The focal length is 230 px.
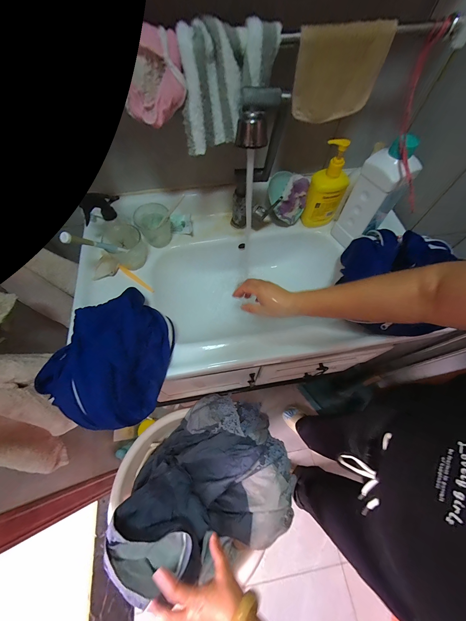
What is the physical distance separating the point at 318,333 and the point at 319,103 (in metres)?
0.440

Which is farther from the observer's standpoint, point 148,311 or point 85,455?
point 85,455

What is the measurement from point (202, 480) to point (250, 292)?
0.466m

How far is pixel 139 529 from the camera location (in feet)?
1.511

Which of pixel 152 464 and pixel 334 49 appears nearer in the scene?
pixel 334 49

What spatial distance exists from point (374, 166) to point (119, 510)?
2.716 ft

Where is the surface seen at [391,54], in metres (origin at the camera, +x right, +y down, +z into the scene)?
(0.263, -0.424, 0.384)

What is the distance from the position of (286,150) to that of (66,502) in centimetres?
101.1

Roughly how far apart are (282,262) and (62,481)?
2.738 ft

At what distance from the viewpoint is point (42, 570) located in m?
1.136

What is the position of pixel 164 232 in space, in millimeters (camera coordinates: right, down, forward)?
(-174, -199, 593)

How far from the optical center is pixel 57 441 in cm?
56.4

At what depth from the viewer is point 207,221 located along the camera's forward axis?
634mm

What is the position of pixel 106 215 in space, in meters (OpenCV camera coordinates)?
(-0.282, -0.211, 0.515)

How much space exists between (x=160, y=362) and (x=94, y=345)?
111mm

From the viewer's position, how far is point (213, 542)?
14.99 inches

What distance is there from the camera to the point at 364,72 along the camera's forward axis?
0.377 meters

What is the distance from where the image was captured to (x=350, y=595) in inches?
33.49

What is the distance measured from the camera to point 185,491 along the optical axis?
0.538 meters

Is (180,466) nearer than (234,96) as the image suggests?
No

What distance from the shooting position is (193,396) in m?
0.814

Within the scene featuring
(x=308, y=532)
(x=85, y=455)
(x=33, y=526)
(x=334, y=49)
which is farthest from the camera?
(x=308, y=532)

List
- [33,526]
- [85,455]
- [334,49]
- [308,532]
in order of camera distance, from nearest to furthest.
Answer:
[334,49] → [33,526] → [85,455] → [308,532]
